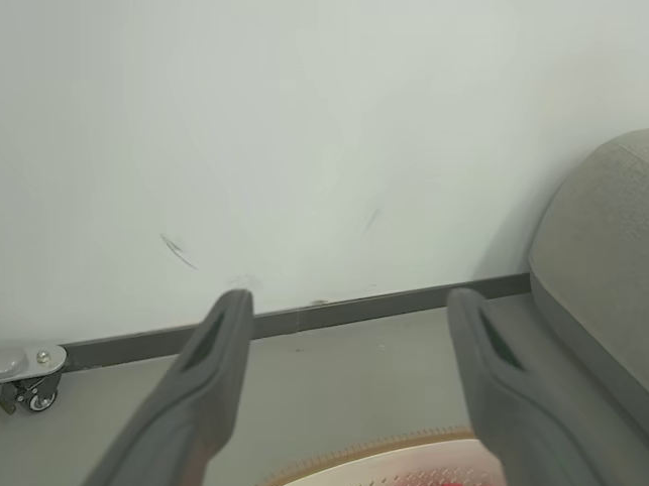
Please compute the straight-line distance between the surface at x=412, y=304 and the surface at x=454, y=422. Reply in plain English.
It comes to 21.0 centimetres.
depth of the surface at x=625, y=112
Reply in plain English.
About 68.0 centimetres.
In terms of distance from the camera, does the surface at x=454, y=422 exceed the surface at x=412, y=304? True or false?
false
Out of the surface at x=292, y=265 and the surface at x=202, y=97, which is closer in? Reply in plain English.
The surface at x=202, y=97 is closer.
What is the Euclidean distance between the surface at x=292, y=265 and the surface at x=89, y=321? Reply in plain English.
I get 26.2 centimetres.
